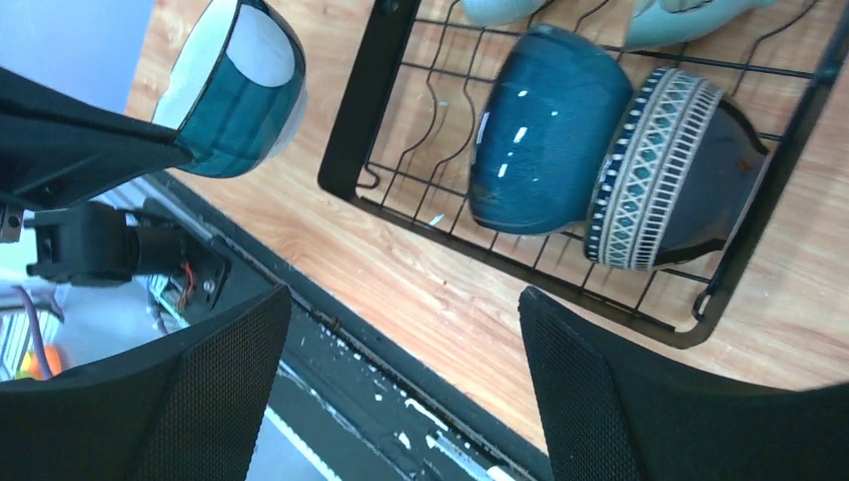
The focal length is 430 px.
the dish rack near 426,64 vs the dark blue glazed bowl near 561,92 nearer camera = dark blue glazed bowl
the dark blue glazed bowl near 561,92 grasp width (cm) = 6.1
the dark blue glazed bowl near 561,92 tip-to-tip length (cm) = 10.7
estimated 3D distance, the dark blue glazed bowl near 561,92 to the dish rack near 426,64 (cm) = 21.1
